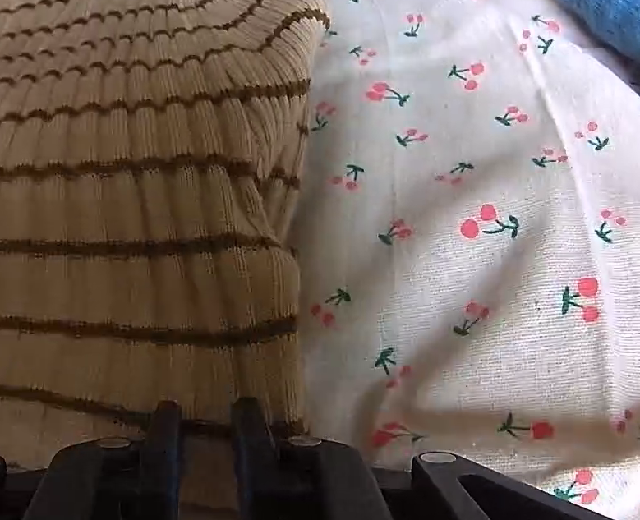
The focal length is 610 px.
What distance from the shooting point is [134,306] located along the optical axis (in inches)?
6.62

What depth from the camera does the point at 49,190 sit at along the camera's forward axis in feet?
0.591

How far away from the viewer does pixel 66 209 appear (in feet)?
0.586

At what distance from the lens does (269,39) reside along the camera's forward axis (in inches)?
8.69

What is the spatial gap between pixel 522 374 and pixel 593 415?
2.4cm

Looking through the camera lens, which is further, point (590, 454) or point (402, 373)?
point (402, 373)

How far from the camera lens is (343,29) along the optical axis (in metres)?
0.289

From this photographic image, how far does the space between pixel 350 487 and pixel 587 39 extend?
0.238m

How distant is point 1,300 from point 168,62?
105 millimetres

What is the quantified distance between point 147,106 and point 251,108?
3.6 cm

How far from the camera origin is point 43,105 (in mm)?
206

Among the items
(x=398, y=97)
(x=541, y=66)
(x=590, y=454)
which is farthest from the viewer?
(x=398, y=97)

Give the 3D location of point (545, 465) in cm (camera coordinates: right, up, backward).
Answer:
(5.8, -5.0, -14.0)

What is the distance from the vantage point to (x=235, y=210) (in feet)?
0.559

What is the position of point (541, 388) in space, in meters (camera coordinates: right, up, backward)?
(0.063, -0.035, -0.162)

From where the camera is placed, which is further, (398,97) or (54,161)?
(398,97)

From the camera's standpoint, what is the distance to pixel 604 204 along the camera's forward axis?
0.623ft
